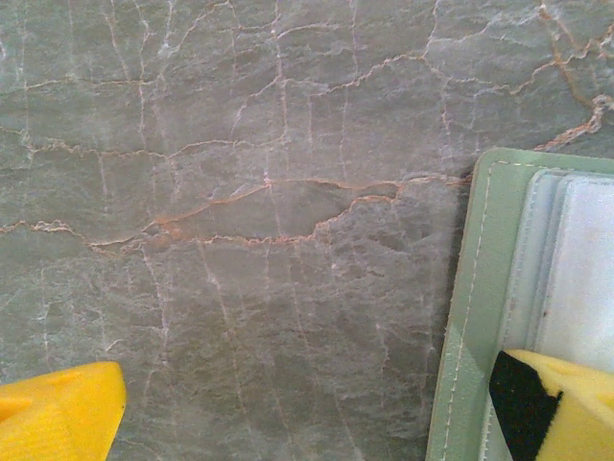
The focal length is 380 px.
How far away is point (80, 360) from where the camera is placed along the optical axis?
0.399 ft

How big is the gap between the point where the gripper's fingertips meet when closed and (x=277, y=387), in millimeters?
20

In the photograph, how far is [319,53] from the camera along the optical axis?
4.29 inches

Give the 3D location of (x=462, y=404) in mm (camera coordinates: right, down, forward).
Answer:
(43, 46, 99)

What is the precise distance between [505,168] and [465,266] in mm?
28

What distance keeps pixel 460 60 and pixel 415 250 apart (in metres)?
0.053

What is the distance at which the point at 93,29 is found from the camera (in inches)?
4.87

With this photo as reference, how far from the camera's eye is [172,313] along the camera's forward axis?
11.6 centimetres

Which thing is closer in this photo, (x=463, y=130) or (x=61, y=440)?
(x=61, y=440)

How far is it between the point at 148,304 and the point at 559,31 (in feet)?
0.455

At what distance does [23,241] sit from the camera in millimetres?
127

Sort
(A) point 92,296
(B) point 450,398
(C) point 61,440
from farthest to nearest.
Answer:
(A) point 92,296, (B) point 450,398, (C) point 61,440

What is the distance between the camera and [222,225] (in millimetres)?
113

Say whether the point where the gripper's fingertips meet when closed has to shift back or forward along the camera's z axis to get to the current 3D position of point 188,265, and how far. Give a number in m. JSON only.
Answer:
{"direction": "forward", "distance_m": 0.022}

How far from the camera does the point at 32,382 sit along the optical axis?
0.259 feet

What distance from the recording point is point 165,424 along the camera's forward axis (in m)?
0.115

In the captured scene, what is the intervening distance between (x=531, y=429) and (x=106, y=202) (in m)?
0.130

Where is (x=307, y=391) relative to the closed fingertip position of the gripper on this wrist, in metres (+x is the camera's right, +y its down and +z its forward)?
(0.000, 0.011, 0.014)

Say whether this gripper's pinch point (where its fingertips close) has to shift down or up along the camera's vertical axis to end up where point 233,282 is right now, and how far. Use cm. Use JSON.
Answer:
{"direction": "up", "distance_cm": 1.9}

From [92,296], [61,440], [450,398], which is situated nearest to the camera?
[61,440]

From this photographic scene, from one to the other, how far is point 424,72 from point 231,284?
0.267 feet

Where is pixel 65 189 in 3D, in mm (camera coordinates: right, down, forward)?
(-79, -14, 124)

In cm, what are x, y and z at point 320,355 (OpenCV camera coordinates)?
(0.5, 3.5, 10.7)

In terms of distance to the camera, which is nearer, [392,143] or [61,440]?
[61,440]

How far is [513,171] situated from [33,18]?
0.528ft

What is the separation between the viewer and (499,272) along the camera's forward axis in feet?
0.323
